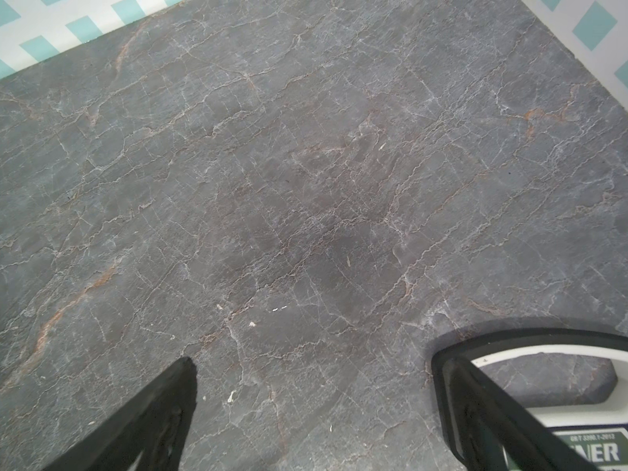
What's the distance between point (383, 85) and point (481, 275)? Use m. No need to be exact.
~0.18 m
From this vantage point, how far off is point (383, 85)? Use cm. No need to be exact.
Point (383, 85) sits about 25 cm away.
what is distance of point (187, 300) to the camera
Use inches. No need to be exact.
Close to 9 in.
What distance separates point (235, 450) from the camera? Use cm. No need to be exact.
19 cm from the camera.
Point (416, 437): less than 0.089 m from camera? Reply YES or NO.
NO
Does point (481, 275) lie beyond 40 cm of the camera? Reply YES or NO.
NO
